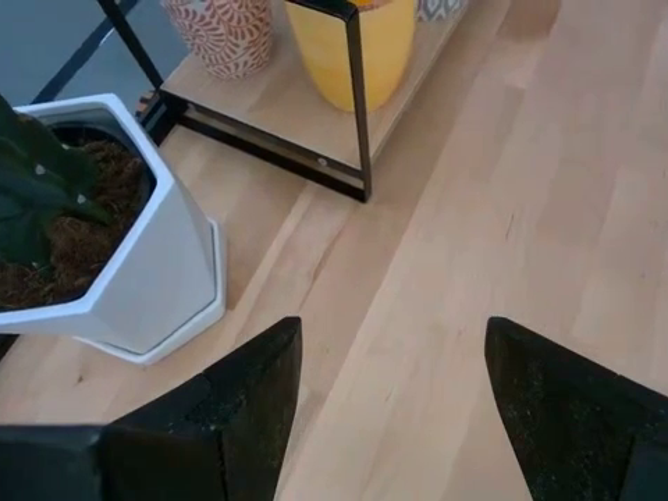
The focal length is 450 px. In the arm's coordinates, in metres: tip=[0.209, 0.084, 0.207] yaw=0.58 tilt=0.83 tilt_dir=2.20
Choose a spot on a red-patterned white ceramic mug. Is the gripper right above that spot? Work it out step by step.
Red-patterned white ceramic mug: pixel (224, 27)
Where the gripper would land: (384, 431)
Gap right in the image ≈ -0.108 m
Gap up in the image ≈ 0.269 m
Image right, in the arm's axes = (cos(yaw), sin(yaw)) = (cos(0.58), sin(0.58)) = (0.836, 0.548)
Image up, in the arm's axes = (-sin(yaw), cos(yaw)) = (-0.548, 0.836)
Move = gap right × image right + gap up × image up = -0.108 × (0.836, 0.548) + 0.269 × (-0.548, 0.836) = (-0.238, 0.166) m
Goal = tip + move = (0.209, 0.084) + (-0.238, 0.166) = (-0.029, 0.250) m
Distance to move = √((-0.238)² + 0.166²) = 0.290 m
Lined up (within 0.02 m)? 0.290 ≥ 0.02, so no
